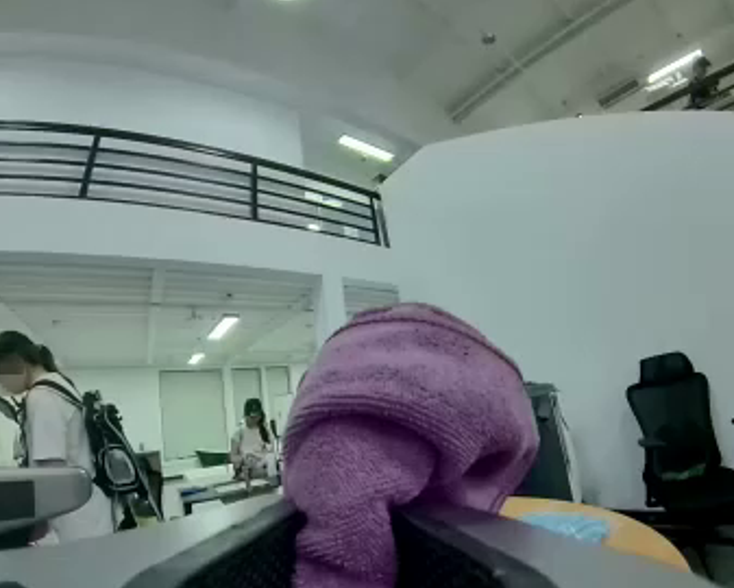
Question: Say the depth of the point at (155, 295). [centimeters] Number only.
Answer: 290.5

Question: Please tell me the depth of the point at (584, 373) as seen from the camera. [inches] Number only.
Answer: 79.2

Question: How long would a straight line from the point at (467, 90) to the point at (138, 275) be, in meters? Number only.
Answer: 5.854

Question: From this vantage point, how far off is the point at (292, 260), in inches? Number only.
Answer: 116.3

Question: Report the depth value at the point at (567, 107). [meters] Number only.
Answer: 5.542

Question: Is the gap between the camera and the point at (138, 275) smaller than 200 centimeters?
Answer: no

